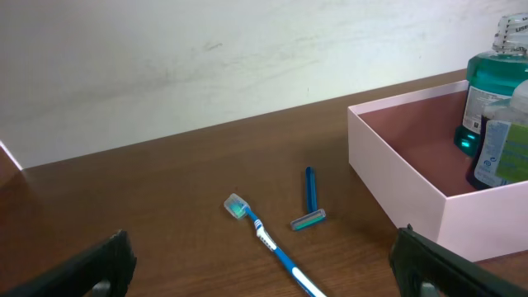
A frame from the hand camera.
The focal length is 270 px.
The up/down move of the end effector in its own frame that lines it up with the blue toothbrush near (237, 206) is 0.15 metres down.
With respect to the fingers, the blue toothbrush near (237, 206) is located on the left.
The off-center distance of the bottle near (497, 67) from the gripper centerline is 0.26 metres right.
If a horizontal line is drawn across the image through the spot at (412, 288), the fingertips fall above it.
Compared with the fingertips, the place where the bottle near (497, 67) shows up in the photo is higher.
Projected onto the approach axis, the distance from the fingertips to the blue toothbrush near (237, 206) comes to 0.21 metres.
